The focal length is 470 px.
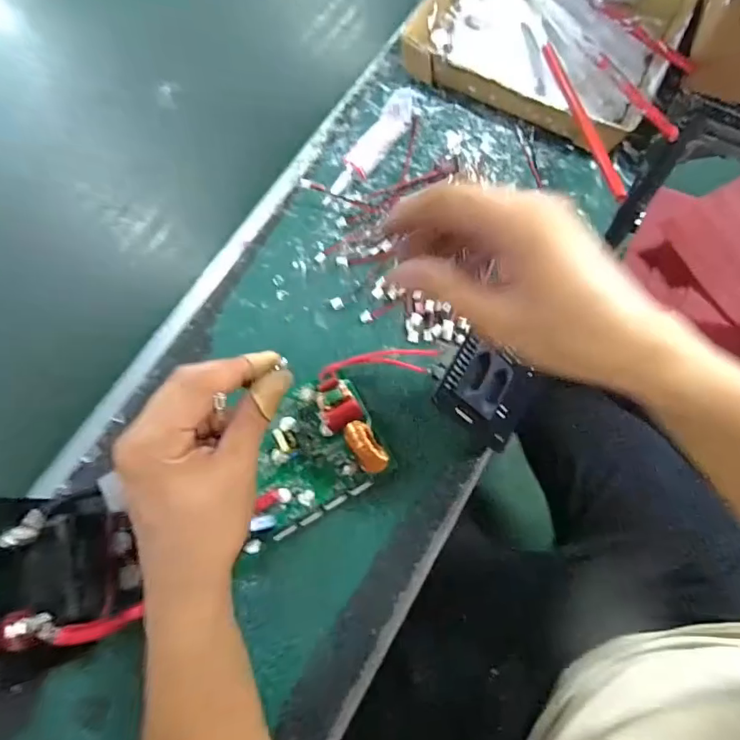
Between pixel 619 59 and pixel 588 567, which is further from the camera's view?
pixel 588 567

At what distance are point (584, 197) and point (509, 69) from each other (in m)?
0.16

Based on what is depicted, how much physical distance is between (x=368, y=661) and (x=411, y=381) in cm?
20.0

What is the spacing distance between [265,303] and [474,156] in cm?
23.3

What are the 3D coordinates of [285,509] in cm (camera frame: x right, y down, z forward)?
(-5.9, 10.2, 37.2)

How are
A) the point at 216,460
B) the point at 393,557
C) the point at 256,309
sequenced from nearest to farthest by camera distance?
the point at 216,460, the point at 393,557, the point at 256,309

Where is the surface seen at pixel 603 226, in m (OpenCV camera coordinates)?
(0.212, -0.130, 0.386)

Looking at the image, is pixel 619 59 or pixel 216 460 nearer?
pixel 216 460

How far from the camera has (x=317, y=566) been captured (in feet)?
1.21

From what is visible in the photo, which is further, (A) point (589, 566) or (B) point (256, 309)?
(A) point (589, 566)

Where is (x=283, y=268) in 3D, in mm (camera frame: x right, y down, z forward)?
(-73, -91, 419)

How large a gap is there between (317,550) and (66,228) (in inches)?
48.33

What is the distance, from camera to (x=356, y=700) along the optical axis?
34.4 cm

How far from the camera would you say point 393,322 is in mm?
391

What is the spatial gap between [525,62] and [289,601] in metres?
0.53

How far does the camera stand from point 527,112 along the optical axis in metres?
0.40

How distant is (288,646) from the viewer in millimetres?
358

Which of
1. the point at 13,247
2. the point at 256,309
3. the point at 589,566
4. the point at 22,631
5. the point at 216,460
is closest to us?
the point at 216,460

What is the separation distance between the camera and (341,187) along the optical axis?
412mm

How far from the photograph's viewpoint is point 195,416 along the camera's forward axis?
261 millimetres

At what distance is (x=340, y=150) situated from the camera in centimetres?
44.1

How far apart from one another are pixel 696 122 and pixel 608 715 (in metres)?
0.55

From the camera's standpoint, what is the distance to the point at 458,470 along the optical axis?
14.27 inches
